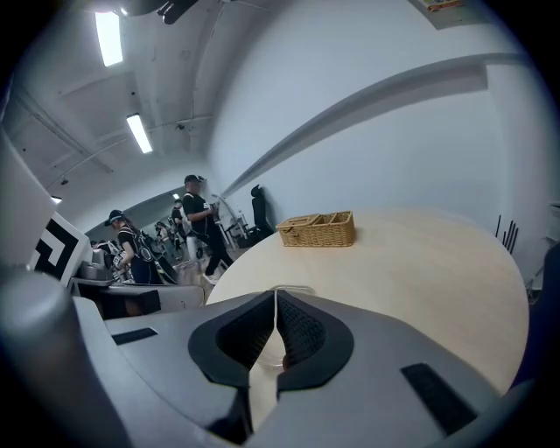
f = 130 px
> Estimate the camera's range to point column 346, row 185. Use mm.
1083
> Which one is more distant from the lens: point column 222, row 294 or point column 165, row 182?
point column 165, row 182
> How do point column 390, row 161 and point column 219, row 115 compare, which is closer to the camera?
point column 390, row 161
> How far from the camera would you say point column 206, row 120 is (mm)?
2188
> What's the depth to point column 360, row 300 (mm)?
221
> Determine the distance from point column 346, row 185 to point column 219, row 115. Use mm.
2485
